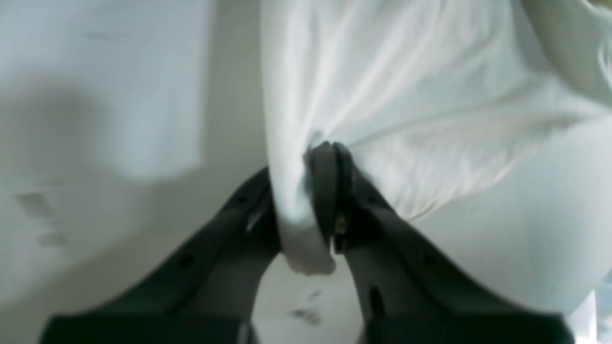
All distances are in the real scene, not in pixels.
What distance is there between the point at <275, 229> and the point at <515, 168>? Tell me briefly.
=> Around 14.1 cm, point to point.
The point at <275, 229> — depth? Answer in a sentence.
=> The depth is 9.6 cm.
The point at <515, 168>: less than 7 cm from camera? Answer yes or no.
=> No.
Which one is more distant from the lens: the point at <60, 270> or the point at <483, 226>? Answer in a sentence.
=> The point at <483, 226> is farther.
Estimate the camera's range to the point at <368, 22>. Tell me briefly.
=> Maybe 12.4 cm.
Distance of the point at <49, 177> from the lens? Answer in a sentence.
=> The point at <49, 177> sits about 10.5 cm away.
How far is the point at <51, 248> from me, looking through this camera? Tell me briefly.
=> 10.5 cm.
